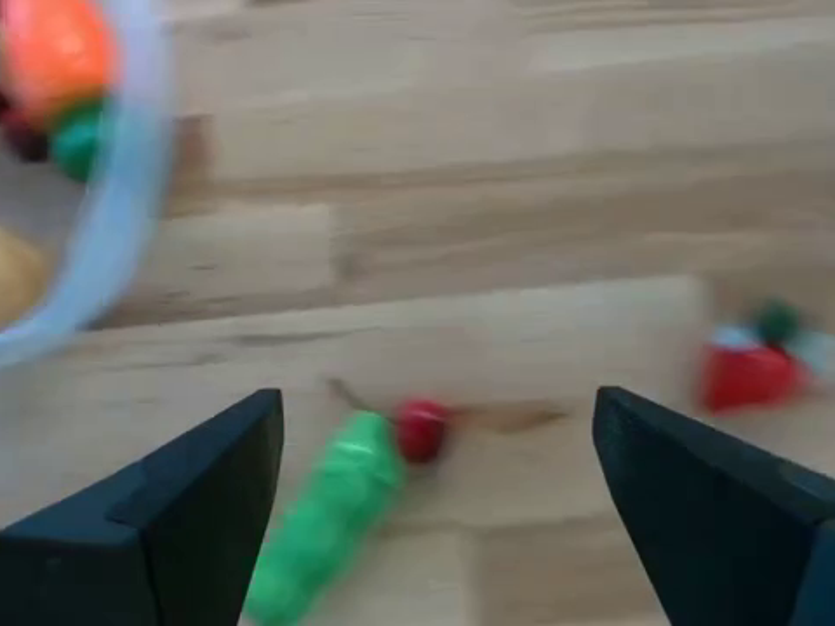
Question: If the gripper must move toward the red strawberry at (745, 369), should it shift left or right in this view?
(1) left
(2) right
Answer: 2

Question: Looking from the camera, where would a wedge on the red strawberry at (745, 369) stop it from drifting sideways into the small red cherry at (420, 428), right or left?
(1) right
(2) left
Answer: 2

